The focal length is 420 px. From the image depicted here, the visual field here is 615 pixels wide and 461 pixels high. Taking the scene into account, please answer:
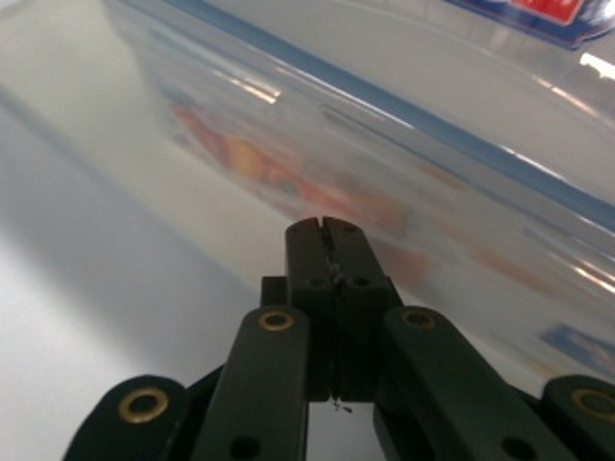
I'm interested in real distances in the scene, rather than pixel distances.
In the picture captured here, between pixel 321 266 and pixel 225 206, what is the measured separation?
89 millimetres

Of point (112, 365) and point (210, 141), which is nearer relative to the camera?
point (112, 365)

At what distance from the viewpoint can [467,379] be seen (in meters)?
0.059

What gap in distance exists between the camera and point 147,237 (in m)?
0.154

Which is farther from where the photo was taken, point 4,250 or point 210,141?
point 210,141

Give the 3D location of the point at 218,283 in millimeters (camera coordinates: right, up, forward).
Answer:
(-32, -19, 148)

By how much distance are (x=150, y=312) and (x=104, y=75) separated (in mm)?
122

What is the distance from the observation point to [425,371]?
0.060m

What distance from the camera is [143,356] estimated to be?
0.438 ft

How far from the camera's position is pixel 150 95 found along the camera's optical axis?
0.189 meters

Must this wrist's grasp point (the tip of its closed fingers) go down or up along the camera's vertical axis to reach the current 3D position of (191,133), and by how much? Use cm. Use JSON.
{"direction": "up", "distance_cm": 4.9}

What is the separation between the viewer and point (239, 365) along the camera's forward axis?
0.060 meters

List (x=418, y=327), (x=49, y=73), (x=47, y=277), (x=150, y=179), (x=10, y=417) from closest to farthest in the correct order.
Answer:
1. (x=418, y=327)
2. (x=10, y=417)
3. (x=47, y=277)
4. (x=150, y=179)
5. (x=49, y=73)

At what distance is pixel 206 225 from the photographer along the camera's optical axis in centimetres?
15.9

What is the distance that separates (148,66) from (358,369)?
180 millimetres

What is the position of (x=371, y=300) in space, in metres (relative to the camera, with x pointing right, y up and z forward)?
(0.012, -0.013, 0.077)

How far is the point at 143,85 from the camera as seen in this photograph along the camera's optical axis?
0.192 meters

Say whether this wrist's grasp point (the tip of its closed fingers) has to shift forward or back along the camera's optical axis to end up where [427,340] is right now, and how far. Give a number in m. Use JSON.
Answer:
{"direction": "back", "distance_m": 0.045}

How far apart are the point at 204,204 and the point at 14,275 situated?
72 millimetres

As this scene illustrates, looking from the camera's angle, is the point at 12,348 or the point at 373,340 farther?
the point at 12,348

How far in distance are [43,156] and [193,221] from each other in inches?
2.83

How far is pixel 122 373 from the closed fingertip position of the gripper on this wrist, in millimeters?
76

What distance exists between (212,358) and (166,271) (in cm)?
3.6

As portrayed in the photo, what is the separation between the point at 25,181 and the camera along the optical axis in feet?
0.527

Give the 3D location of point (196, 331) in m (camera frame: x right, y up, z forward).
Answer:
(-0.037, -0.034, 0.139)

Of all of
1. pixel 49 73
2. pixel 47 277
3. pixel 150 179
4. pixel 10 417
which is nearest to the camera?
pixel 10 417

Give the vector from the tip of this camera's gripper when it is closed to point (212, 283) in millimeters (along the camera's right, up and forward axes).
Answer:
(-37, -12, 35)
